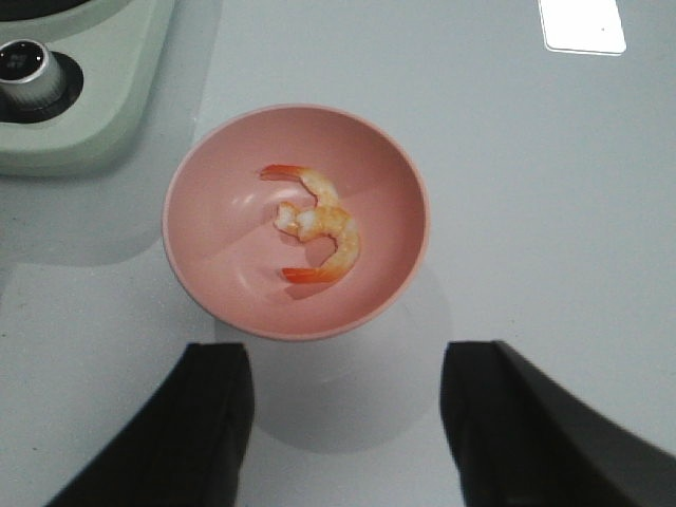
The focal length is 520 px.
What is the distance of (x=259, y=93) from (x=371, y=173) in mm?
122

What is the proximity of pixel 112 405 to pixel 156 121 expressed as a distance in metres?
0.188

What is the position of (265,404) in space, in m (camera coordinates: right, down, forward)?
(-0.037, 0.088, 0.282)

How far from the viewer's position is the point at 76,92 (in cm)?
29.4

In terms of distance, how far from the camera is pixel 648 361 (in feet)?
0.995

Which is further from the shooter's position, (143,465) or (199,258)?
(199,258)

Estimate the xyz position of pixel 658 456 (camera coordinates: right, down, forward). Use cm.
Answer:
(4.5, 3.0, 7.2)

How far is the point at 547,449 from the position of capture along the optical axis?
8.0cm

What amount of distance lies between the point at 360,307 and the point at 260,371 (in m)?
0.068

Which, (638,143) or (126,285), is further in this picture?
(638,143)

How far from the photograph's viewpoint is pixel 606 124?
0.379 metres

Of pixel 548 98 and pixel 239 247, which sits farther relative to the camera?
pixel 548 98

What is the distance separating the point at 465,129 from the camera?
37.1 cm

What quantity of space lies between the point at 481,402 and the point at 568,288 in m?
0.259

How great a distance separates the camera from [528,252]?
330 mm

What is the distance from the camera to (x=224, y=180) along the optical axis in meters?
0.304

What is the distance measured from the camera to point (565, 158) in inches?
14.30

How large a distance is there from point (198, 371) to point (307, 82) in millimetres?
318

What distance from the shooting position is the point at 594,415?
8.1 cm

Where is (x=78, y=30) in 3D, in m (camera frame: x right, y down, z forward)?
(-0.154, -0.127, 0.316)

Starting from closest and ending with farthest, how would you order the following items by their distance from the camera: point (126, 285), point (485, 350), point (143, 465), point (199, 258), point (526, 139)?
point (143, 465) → point (485, 350) → point (199, 258) → point (126, 285) → point (526, 139)

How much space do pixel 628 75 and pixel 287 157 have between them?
0.277 m

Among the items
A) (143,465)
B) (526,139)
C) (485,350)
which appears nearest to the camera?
(143,465)
